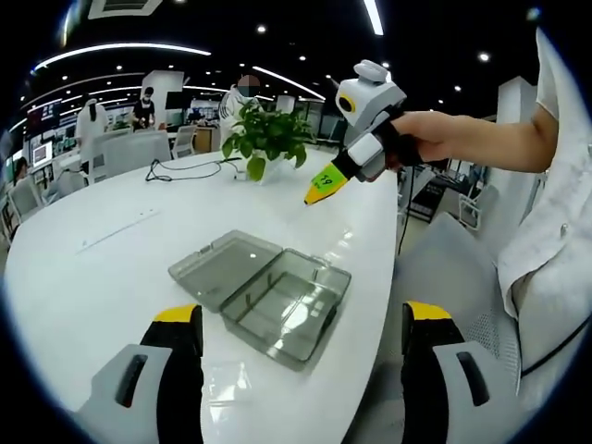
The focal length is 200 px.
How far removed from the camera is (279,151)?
664 millimetres

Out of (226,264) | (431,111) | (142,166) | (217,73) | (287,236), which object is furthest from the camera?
(217,73)

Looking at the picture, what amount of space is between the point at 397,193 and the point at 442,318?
3.235ft

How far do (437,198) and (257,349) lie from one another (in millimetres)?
3042

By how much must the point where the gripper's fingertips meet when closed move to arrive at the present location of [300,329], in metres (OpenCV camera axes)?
(-0.003, 0.085, 0.114)

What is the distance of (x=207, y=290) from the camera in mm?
228

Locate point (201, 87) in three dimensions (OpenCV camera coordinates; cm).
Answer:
(-274.1, -370.4, 394.1)

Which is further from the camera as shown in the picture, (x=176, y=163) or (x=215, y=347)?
(x=176, y=163)

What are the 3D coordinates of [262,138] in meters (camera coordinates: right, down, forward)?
(-0.129, -0.283, 0.616)

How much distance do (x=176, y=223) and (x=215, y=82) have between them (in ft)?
18.378

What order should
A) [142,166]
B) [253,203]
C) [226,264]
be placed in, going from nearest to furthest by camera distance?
1. [226,264]
2. [253,203]
3. [142,166]

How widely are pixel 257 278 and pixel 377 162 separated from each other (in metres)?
0.212

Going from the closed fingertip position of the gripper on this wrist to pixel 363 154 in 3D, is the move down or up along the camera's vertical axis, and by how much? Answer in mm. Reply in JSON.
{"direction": "up", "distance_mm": 123}

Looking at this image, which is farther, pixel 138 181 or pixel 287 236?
pixel 138 181

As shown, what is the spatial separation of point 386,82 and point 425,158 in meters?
0.108

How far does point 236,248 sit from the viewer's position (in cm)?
32.7

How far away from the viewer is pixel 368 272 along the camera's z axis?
35.4 cm

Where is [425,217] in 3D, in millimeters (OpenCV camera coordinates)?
(1906, -49, 2541)

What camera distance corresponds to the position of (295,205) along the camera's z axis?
0.581 metres

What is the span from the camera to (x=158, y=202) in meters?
0.470

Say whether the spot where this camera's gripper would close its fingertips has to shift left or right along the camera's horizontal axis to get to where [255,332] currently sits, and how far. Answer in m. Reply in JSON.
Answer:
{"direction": "left", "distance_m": 0.060}

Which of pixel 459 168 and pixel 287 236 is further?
pixel 459 168

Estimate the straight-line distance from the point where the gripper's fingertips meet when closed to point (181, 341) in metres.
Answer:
0.078

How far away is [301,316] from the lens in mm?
250

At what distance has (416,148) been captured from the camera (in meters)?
0.200

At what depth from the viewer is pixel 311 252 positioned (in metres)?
0.389

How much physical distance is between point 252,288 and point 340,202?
49.3 cm
